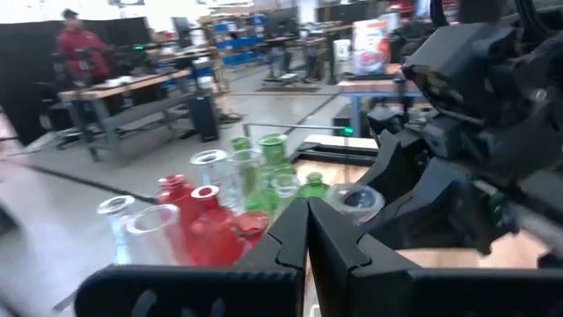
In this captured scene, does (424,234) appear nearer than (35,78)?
Yes

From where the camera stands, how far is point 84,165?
11.255 ft

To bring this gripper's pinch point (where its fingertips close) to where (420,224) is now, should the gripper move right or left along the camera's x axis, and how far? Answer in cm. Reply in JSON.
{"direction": "right", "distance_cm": 7.0}

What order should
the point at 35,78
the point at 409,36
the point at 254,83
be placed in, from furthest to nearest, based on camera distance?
the point at 254,83 > the point at 35,78 > the point at 409,36

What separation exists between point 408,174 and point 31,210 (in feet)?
11.00

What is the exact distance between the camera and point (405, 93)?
5.310 feet

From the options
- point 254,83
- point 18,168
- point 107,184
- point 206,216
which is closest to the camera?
point 206,216

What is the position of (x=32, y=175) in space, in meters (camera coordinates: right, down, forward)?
(-2.912, 0.168, 3.276)

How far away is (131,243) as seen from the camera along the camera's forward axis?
0.28 meters

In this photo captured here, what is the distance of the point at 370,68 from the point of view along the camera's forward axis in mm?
1831

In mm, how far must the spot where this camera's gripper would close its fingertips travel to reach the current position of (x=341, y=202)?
82

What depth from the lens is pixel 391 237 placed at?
0.549ft

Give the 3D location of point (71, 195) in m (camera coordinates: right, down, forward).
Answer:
(-2.037, 0.333, 2.713)

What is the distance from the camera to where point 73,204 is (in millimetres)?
2561

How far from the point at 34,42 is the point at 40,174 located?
1.85 meters

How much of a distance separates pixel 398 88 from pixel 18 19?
4.77 meters

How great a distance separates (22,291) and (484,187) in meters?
2.35

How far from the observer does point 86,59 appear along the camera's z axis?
125.68 inches

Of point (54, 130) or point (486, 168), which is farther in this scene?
point (54, 130)

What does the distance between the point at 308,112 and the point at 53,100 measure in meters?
3.60

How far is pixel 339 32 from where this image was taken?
4927 mm

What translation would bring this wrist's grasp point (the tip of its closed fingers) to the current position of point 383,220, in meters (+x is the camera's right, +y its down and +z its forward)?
(0.048, 0.015, 0.056)

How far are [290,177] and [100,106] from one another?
3270 mm

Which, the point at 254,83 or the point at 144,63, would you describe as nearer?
the point at 144,63

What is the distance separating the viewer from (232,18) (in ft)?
16.90

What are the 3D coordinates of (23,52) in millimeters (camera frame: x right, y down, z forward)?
(-3413, -1427, 3704)

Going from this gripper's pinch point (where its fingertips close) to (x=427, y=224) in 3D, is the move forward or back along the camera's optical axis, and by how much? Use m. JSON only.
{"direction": "forward", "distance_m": 0.055}
